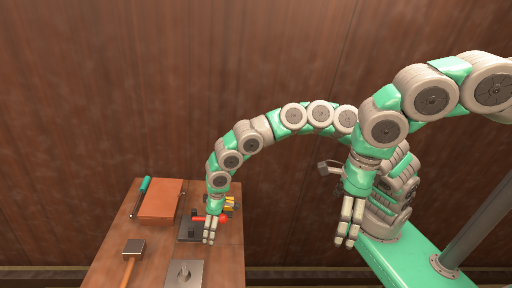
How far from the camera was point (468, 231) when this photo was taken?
74.3 centimetres

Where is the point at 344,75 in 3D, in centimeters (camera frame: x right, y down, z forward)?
(35.8, -27.7, 102.2)

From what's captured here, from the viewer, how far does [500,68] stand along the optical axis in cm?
33.6

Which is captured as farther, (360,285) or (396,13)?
(360,285)

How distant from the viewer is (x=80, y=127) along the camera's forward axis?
1.055m

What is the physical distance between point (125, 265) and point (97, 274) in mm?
76

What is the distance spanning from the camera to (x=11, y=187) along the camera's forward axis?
119.0 cm

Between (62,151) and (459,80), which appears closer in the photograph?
(459,80)

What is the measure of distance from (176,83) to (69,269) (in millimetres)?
1385

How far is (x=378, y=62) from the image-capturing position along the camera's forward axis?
100.4cm

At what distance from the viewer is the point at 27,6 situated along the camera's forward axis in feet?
2.677

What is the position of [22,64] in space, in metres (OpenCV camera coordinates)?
(-0.840, -0.286, 0.908)

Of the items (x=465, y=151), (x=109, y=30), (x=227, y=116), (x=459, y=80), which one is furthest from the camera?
(x=465, y=151)

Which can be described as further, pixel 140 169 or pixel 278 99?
pixel 140 169

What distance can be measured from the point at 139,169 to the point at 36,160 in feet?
1.426

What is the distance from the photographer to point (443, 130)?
1205 millimetres

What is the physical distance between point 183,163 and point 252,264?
35.73 inches

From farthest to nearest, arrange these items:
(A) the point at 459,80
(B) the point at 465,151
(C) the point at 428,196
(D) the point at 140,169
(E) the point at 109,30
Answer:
(C) the point at 428,196
(B) the point at 465,151
(D) the point at 140,169
(E) the point at 109,30
(A) the point at 459,80

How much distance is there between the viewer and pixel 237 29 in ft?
2.953

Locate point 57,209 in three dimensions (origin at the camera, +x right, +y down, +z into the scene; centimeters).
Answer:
(-101.1, 33.3, 128.5)

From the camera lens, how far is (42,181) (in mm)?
1186

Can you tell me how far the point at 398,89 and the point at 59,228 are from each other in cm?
168.9

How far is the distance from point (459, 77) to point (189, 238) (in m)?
0.858
